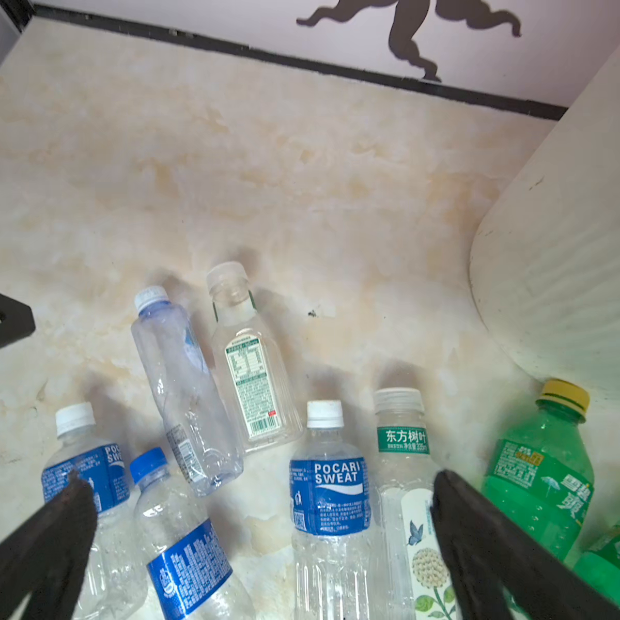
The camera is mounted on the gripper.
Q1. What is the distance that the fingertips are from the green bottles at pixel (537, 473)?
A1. 0.266 m.

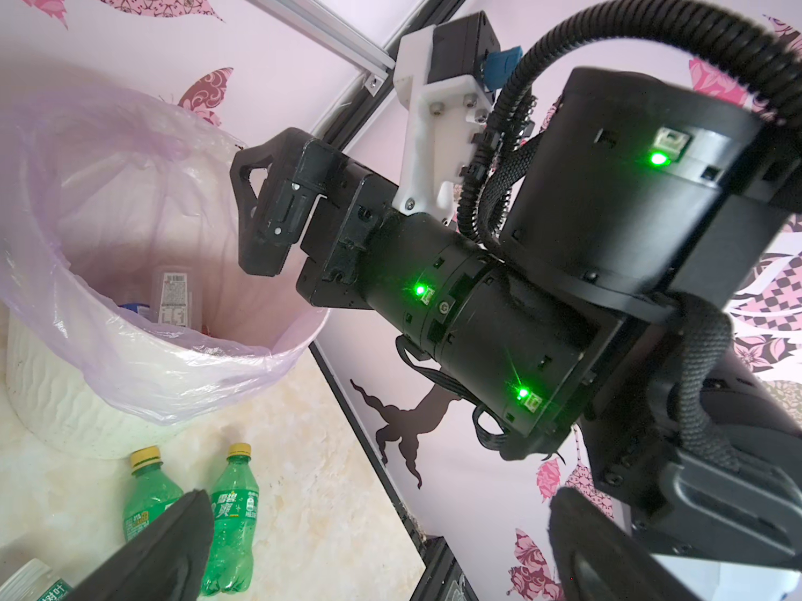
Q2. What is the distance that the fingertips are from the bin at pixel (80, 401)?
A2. 0.340 m.

